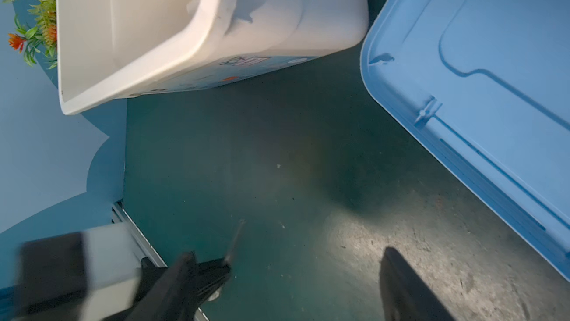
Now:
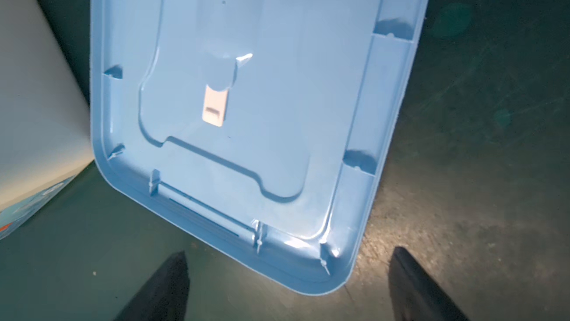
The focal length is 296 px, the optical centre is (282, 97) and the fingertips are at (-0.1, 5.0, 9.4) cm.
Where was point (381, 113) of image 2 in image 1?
out of view
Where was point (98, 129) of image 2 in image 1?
[377, 27]
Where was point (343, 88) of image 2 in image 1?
out of view
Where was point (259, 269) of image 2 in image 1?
out of view
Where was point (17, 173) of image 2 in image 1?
[320, 32]
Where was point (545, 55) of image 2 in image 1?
out of view
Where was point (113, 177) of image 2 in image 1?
[369, 84]
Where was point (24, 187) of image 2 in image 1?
[308, 43]
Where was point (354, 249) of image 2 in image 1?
out of view
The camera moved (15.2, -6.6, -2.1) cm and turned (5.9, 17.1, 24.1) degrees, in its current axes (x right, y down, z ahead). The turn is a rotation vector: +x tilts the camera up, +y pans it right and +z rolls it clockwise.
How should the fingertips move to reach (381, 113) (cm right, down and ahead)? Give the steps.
Match in image 1: out of view, so can't triangulate
Depth by eye ≈ 17.1 cm
Right of the camera = (x - centre x) * depth / focal length = (381 - 282) * 17.1 / 296 = 5.7 cm
Down from the camera = (y - centre y) * depth / focal length = (113 - 97) * 17.1 / 296 = 0.9 cm
From the fingertips = (right, down, depth) - fingertips = (5.7, 0.9, 17.1) - (-0.1, 5.0, 9.4) = (5.8, -4.1, 7.7) cm
Is that point where the fingertips would close? no
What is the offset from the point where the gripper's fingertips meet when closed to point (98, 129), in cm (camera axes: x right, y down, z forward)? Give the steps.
Match in image 1: (377, 27)
Lens distortion: small
Without the rotation = (377, 27) rotated by (-5.9, -17.1, -24.1) degrees = (259, 47)
Disparity in x = 259 - 98 = 161 px
Pixels from centre = 259 - 282 = -23 px
Depth = (focal length * move right - pixels from centre * move ahead) / disparity = (296 * 15.2 - (-23) * (-2.1)) / 161 = (4499.2 - 48.3) / 161 = 4450.9 / 161 = 27.6 cm
Right of the camera ≈ -17.2 cm
Down from the camera ≈ 2.8 cm
From the fingertips = (right, down, depth) - fingertips = (-17.2, 2.8, 27.6) - (-0.1, 5.0, 9.4) = (-17.1, -2.2, 18.2) cm
Is that point where the fingertips would close? no
